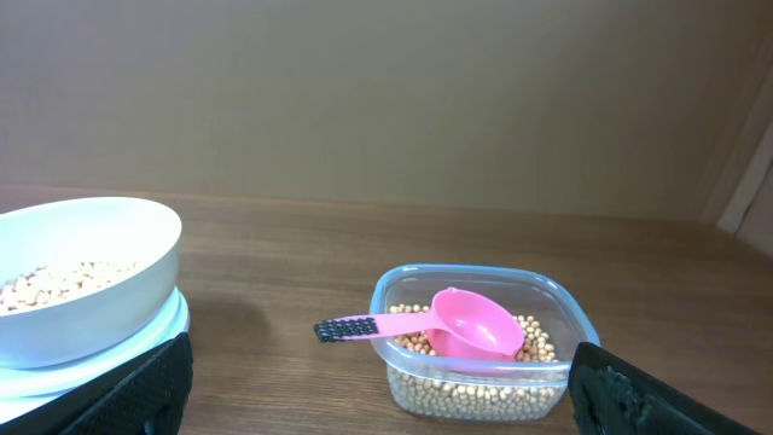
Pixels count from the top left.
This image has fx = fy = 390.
Question: What is the vertical displacement of the scale located at column 30, row 386 from the gripper axis in the tool frame, in cm? Leave out the unit. Positive means down.
Answer: 13.3

Question: The gripper tips — how far from the pink scoop located at column 465, row 315, in cm? Leave out the unit.
Answer: 24.7

Question: fingertips—the white bowl located at column 92, row 228 distance, in cm? Leave out the unit.
Answer: 37.6

Question: Sideways, where's the scale located at column 30, row 386 compared to the fingertips, in cm? Leave out the unit. Positive means right.
Answer: -22.9

Question: how far do the fingers have to go forward to get to the scale located at column 30, row 386
In cm, please. Leave out the unit.
Answer: 11.0

